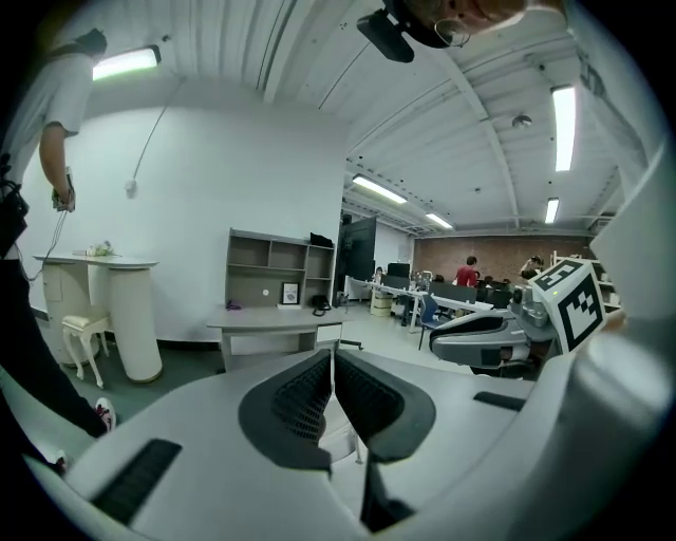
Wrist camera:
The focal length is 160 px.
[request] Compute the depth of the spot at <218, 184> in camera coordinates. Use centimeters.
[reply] 101 cm.
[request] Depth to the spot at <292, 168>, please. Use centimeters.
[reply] 129 cm.
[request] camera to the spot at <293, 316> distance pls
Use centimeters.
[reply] 113 cm.
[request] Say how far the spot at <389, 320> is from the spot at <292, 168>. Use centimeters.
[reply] 341 cm.
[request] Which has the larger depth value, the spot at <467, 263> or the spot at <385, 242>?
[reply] The spot at <385, 242>.
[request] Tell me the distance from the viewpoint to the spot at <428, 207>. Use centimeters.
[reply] 380 cm.
